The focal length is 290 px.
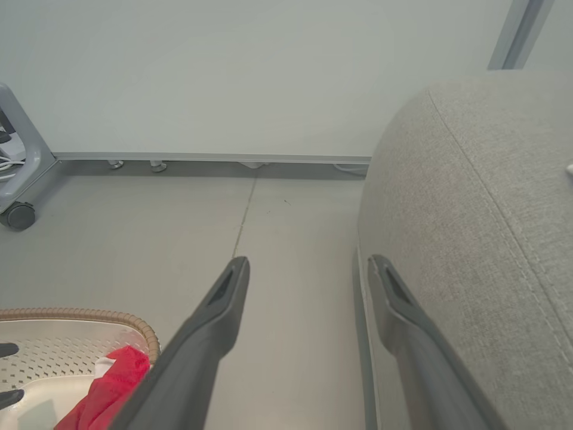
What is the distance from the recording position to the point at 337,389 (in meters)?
0.370

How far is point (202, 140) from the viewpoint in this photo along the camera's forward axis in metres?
0.631

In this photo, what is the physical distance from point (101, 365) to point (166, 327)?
0.330 feet

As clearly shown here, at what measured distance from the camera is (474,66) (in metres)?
0.493

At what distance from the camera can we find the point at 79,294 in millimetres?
493

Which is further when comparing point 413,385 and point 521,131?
point 521,131

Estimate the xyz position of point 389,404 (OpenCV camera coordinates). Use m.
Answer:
(0.086, 0.159, 0.241)

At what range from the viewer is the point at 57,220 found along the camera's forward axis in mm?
625

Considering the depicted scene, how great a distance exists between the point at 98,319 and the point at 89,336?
0.036 m

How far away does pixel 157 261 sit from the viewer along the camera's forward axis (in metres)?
0.535

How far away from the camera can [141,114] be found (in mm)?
594

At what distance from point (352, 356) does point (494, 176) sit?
319mm

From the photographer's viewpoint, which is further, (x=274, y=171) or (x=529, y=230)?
(x=274, y=171)

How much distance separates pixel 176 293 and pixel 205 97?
14.17 inches

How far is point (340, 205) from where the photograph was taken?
615 millimetres

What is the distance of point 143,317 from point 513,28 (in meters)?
0.746

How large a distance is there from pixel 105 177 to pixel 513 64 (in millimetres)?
880

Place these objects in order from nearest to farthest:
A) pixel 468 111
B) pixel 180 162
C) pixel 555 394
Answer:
pixel 555 394 → pixel 468 111 → pixel 180 162

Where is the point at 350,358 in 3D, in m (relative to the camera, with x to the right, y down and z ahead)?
(0.088, 0.196, 0.397)

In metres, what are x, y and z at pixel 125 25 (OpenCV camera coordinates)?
(-0.261, -0.308, 0.479)

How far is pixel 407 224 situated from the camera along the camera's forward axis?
22.4cm

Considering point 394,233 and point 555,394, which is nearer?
point 555,394

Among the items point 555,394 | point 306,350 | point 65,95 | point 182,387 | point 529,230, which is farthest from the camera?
point 65,95
